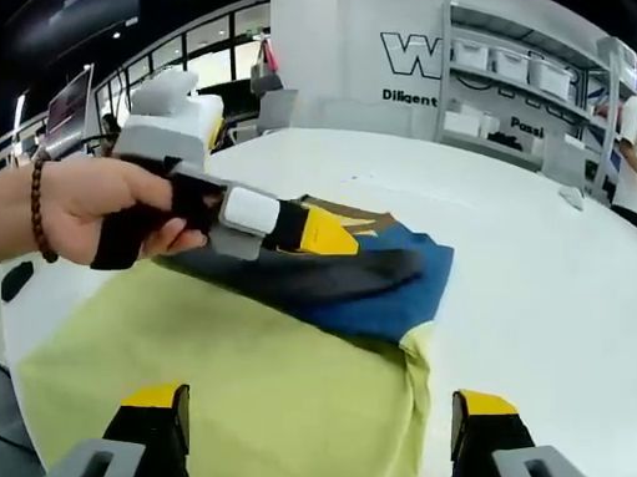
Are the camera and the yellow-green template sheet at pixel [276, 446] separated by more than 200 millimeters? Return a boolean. false
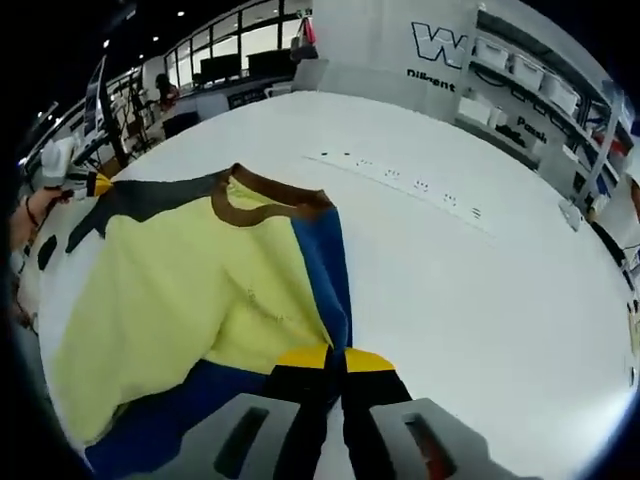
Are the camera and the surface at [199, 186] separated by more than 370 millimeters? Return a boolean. false
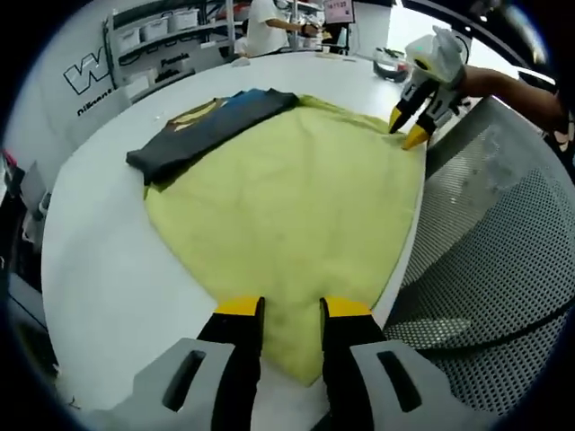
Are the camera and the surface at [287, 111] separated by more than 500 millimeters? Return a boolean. false
